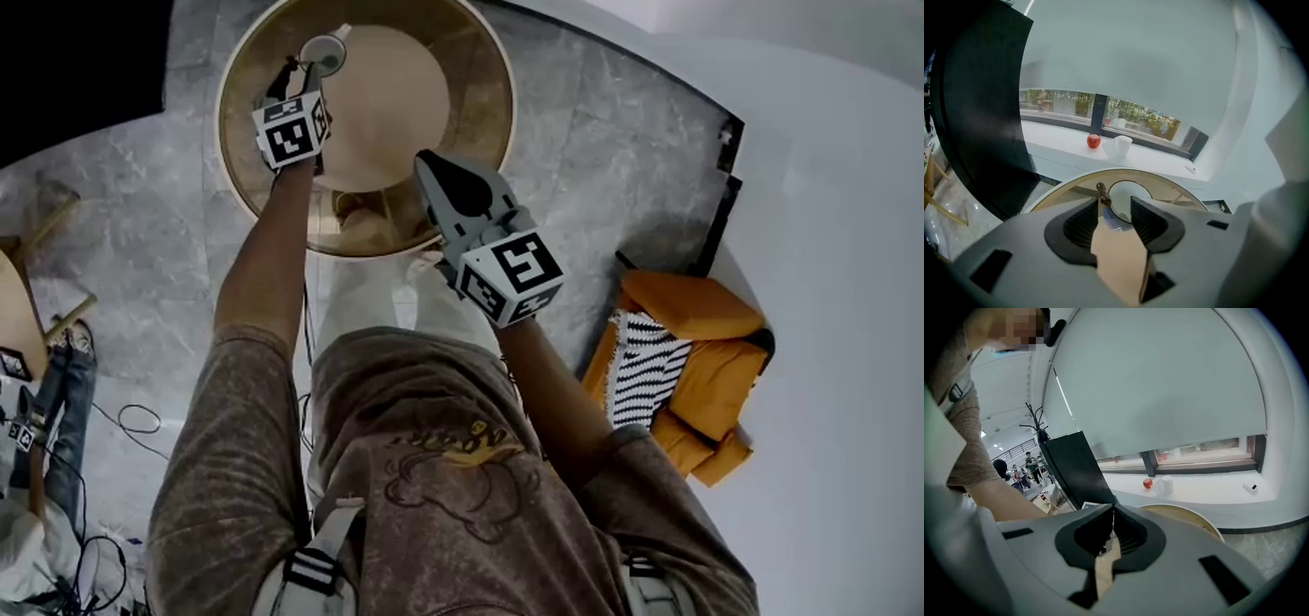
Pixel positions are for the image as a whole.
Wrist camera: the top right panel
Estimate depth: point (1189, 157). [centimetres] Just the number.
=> 74.3
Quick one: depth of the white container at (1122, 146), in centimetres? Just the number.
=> 48.6
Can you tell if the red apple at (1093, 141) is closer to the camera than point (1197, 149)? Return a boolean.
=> true
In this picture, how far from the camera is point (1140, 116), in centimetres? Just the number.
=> 72.9
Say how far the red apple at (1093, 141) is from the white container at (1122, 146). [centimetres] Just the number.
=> 15.6
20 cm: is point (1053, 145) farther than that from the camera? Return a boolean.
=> true
